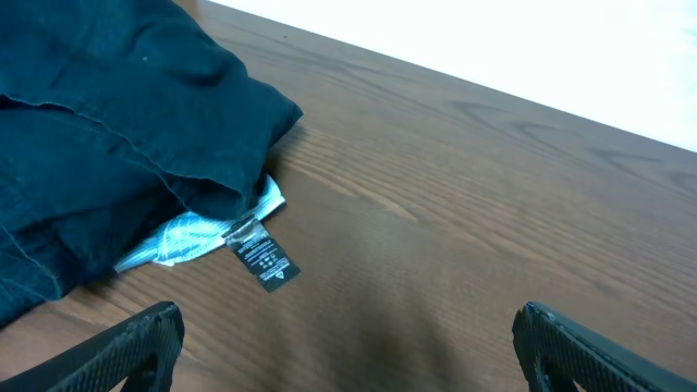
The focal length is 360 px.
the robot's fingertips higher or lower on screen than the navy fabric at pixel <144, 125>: lower
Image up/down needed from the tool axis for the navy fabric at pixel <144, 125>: up
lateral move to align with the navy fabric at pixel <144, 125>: 13.1 centimeters left
